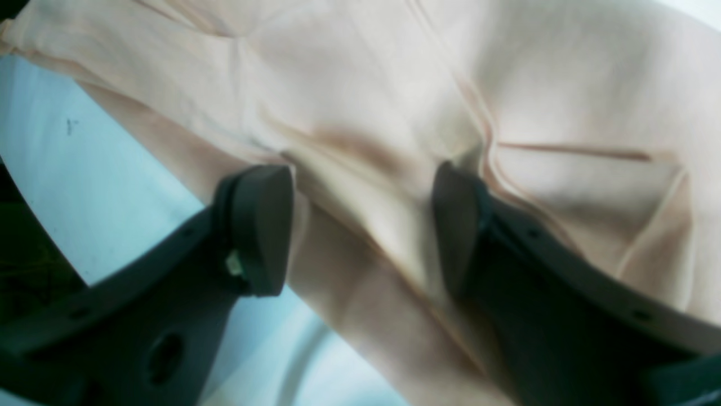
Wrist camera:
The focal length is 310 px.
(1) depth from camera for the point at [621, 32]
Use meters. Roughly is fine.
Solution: 0.09m
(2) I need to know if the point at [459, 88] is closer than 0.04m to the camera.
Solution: no
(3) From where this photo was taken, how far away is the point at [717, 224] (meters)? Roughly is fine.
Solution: 0.08m
